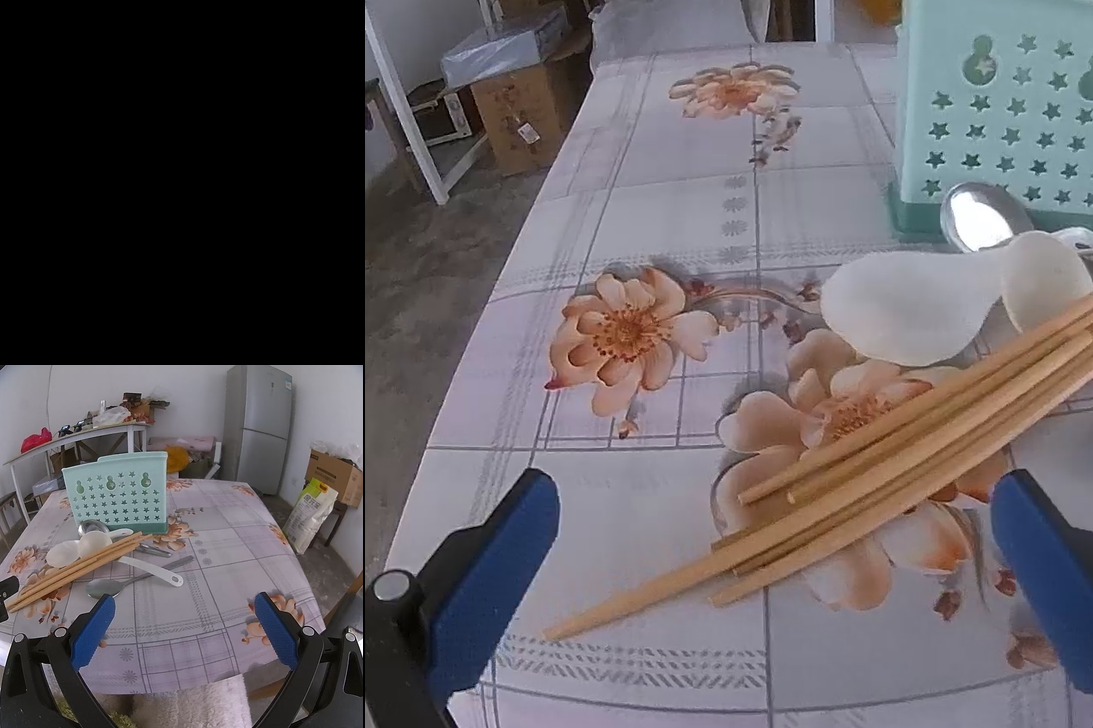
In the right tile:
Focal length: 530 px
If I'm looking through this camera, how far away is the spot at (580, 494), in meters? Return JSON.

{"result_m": 0.194}

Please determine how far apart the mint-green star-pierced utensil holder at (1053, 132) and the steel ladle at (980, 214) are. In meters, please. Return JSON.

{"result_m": 0.057}

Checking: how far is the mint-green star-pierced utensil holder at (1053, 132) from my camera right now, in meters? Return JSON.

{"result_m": 0.200}

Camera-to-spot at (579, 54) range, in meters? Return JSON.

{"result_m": 1.199}

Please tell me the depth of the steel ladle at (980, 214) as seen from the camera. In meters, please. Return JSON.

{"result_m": 0.224}

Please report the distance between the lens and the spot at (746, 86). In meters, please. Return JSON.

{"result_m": 0.412}

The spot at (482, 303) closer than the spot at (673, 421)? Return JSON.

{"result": false}

